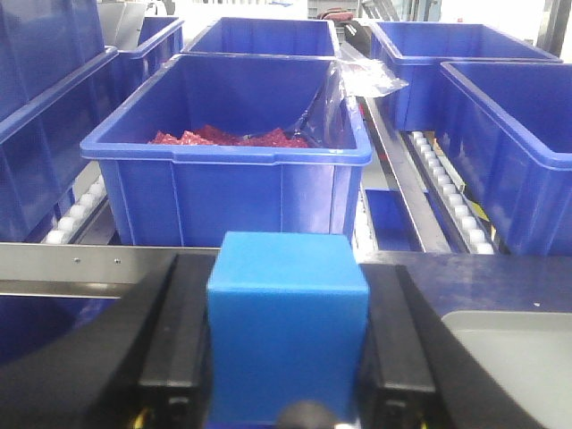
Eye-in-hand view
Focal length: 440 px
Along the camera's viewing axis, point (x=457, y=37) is one hundred twenty-seven centimetres out.
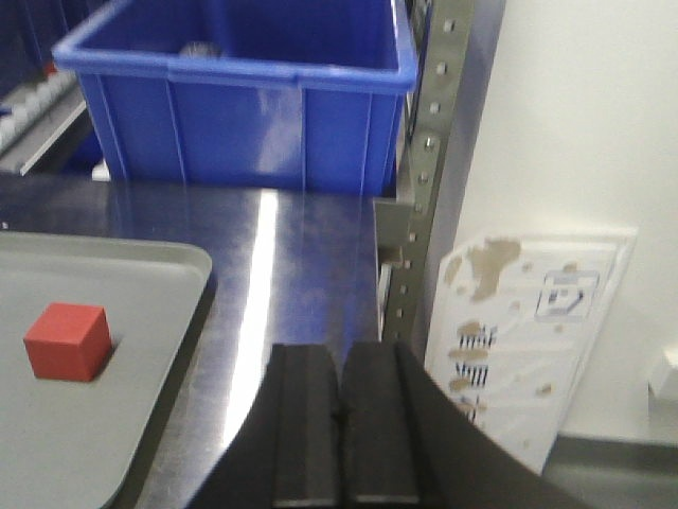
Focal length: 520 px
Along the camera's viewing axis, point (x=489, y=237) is eighty-four centimetres out.
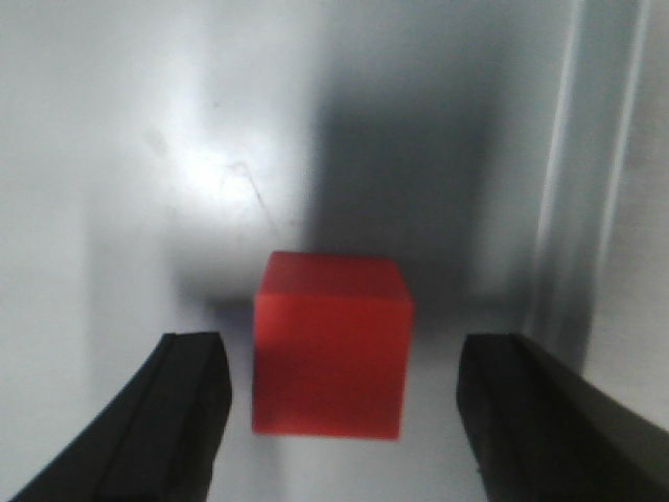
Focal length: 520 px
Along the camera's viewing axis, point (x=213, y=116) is fourteen centimetres out.
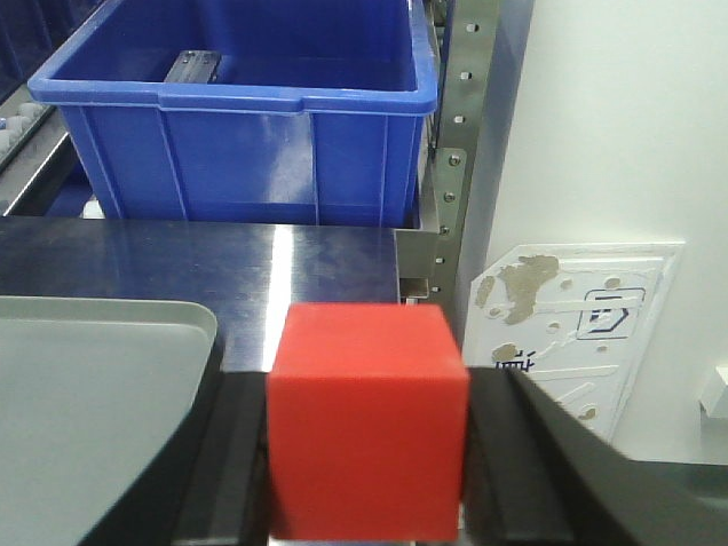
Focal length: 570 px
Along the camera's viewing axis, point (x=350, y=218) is fifty-seven centimetres out.
